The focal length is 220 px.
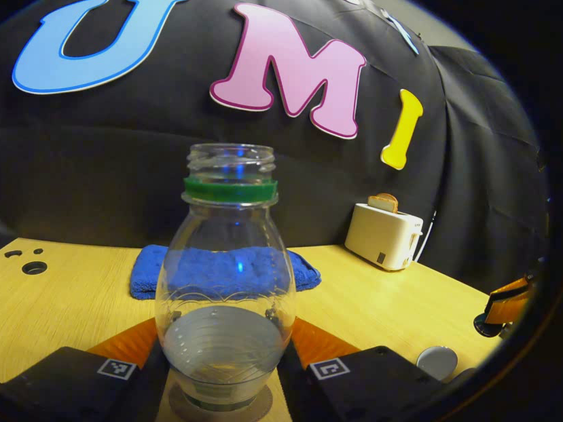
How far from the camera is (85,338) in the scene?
0.120 meters

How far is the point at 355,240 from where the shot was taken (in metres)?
0.574

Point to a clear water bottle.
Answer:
[225,286]

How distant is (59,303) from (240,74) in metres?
0.485

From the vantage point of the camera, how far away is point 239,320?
0.245 feet

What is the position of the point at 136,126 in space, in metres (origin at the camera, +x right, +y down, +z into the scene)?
(-0.212, -0.153, 0.254)

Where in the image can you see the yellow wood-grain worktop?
(61, 305)

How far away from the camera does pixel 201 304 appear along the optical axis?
71 millimetres

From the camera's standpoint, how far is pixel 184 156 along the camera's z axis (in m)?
0.314

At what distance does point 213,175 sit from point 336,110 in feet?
1.435

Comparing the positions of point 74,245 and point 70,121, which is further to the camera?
point 74,245

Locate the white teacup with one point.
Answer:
[437,363]

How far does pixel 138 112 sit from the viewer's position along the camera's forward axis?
0.807 feet

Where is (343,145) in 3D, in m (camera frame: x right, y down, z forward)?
(0.153, -0.169, 0.475)

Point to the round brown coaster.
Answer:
(220, 415)

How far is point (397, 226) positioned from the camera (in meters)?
0.461

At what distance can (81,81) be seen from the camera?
0.527 ft

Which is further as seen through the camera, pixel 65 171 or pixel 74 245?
pixel 74 245

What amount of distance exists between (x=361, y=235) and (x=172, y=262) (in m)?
0.548

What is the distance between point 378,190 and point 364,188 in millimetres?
62

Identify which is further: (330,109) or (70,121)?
(330,109)
